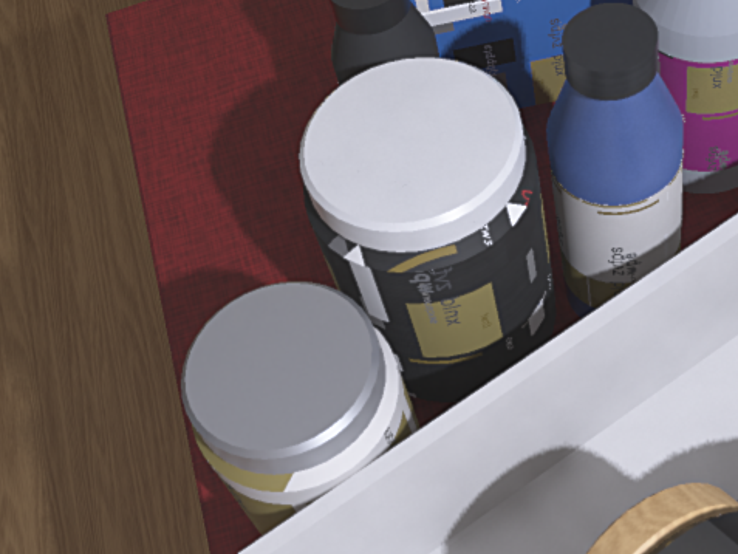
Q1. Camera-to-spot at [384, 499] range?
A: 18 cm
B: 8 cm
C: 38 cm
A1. C

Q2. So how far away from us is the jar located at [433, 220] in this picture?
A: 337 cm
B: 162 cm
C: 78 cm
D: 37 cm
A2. D

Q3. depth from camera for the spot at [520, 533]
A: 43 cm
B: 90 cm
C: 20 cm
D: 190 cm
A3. A

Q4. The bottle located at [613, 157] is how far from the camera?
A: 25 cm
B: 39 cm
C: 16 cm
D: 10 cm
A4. B

